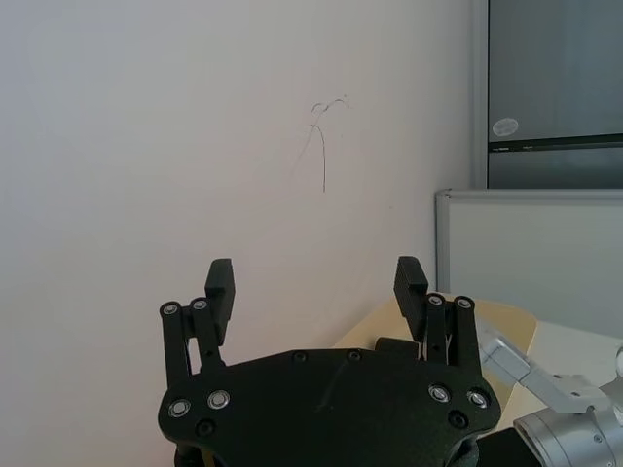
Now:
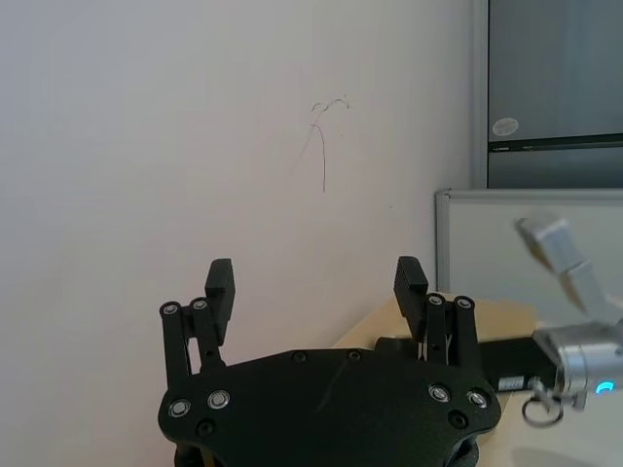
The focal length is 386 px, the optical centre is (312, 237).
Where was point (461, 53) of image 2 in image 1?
[461, 53]
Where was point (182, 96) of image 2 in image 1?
[182, 97]
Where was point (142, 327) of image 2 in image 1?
[142, 327]
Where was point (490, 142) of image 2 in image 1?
[490, 142]
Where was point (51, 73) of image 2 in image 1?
[51, 74]
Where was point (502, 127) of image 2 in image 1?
[502, 128]
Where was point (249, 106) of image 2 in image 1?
[249, 107]
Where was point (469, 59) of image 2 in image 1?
[469, 60]
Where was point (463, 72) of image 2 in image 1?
[463, 72]
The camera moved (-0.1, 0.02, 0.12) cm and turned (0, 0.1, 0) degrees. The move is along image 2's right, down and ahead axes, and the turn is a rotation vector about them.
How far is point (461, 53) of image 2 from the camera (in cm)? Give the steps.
Same point in image 1: (461, 53)
Lens distortion: small
With the camera's turn undone = (461, 53) rotated by (0, -0.1, 0) degrees = (460, 53)
Parallax in x = 460 − 461 = -1 px, too small to triangulate
Depth by eye ≈ 100.4 cm
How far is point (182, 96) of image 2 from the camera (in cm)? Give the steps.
Same point in image 1: (182, 97)
Lens distortion: small
With the camera's turn undone = (182, 97) rotated by (0, -0.1, 0) degrees = (181, 97)
Parallax in x = 181 − 182 = -1 px, too small to triangulate
Depth by eye ≈ 41.8 cm
